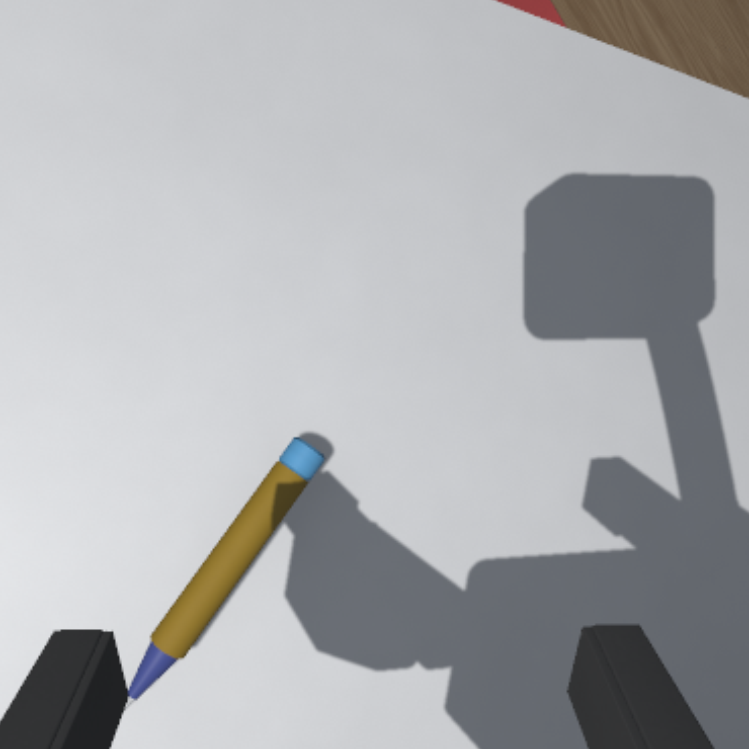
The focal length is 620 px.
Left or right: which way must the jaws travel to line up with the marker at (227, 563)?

left

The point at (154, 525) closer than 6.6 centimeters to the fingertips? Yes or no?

no

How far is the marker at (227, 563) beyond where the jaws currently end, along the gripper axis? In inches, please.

approx. 2.9 inches

